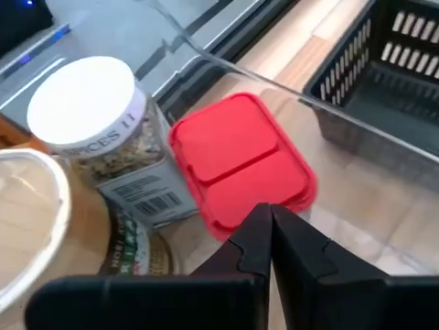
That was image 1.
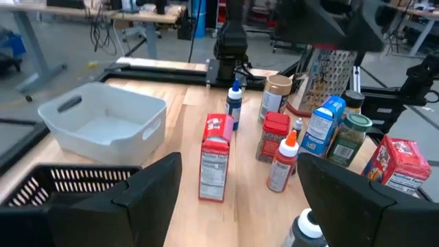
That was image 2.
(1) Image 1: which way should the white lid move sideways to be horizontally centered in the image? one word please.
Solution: Right.
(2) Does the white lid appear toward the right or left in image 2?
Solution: Right.
